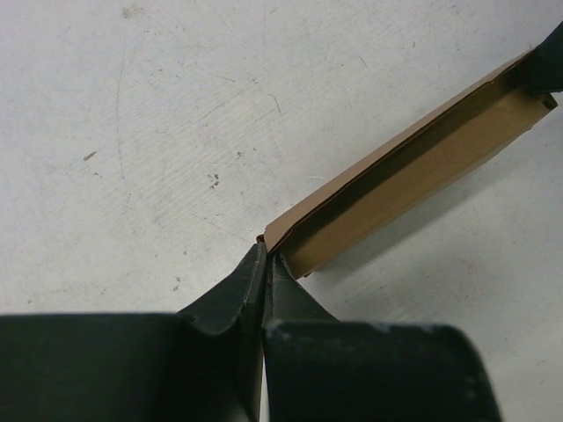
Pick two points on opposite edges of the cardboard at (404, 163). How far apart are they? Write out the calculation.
True span ≈ 3.0 cm
Endpoints: (389, 140), (427, 197)
Span in the image = √((427 − 389)² + (197 − 140)²) = 69 px
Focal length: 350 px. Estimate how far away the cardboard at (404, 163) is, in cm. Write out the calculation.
Distance from the camera = focal length × true span / span in the image = 350 × 3.0 / 69 = 15.2 cm
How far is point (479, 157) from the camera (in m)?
0.144
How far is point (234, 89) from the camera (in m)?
0.260
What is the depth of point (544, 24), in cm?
22.3
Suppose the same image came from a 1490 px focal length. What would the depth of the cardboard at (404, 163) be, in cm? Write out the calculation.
Distance from the camera = focal length × true span / span in the image = 1490 × 3.0 / 69 = 64.8 cm
